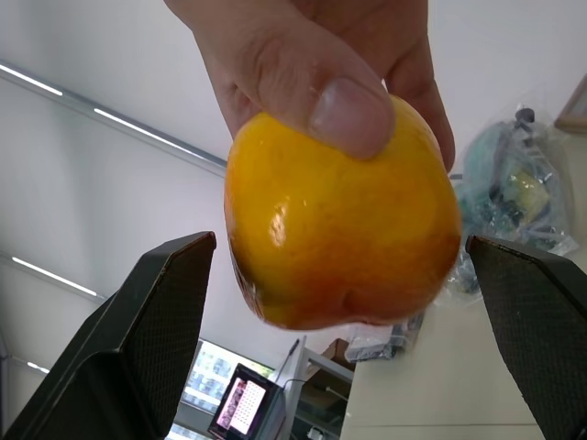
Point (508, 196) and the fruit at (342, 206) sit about 17.6 inches from each other.
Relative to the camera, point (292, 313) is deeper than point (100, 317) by 0.9 inches.
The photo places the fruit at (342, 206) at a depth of 3.0 inches.
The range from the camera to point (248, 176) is 3.4 inches.
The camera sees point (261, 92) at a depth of 3.1 inches.
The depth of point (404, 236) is 3.1 inches.
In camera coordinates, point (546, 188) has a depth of 15.8 inches.
